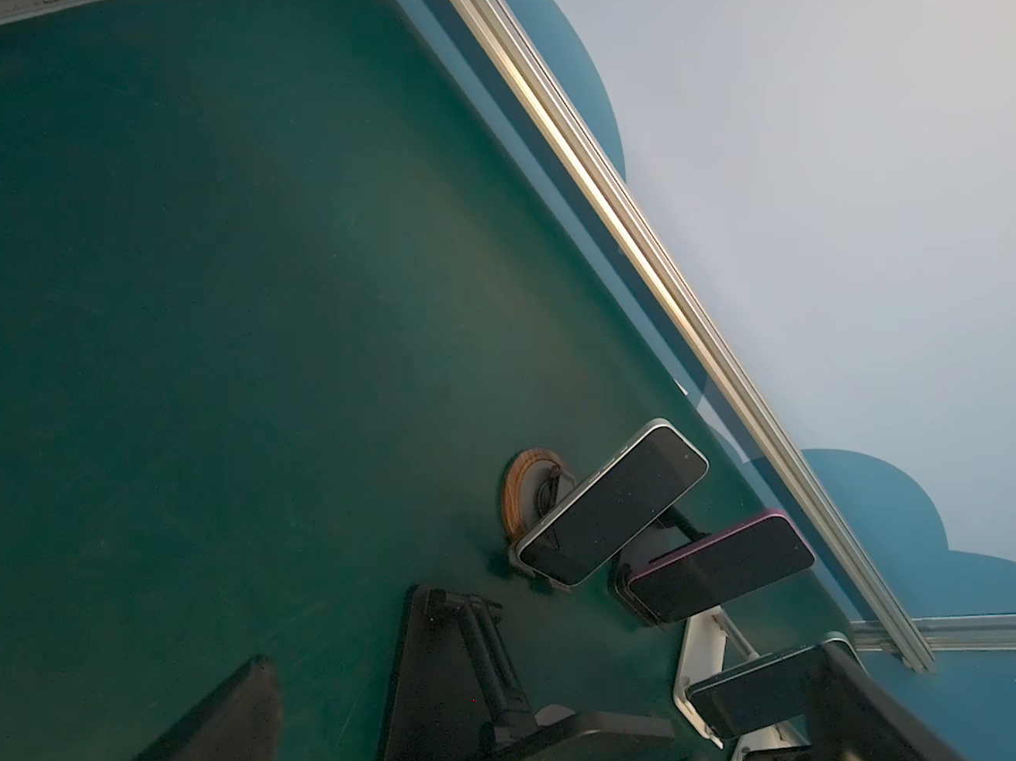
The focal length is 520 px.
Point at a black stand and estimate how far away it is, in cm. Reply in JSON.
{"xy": [429, 748], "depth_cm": 29.8}
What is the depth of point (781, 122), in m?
0.46
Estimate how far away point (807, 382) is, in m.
0.61
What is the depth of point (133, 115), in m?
0.29
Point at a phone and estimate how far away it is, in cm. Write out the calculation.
Pixel: (609, 507)
Endpoints: (534, 573), (687, 440)
Apparent size = sqrt((687 - 534)**2 + (573 - 440)**2) = 203 px
True size ~ 14.5 cm
Depth = focal length * true size / apparent size = 520 * 14.5 / 203 = 37.1 cm
